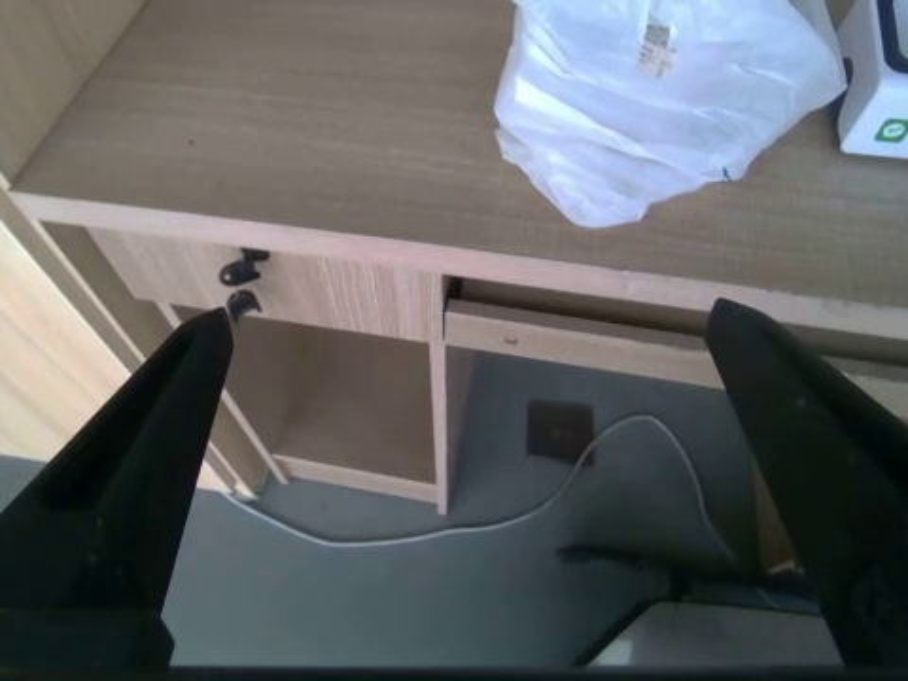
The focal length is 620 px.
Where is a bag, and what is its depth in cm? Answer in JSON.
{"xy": [655, 91], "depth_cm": 34.1}
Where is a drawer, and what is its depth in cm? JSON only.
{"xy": [318, 292], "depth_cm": 50.0}
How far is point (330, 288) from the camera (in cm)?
49.2
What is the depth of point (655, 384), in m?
1.125
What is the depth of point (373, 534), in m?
1.009
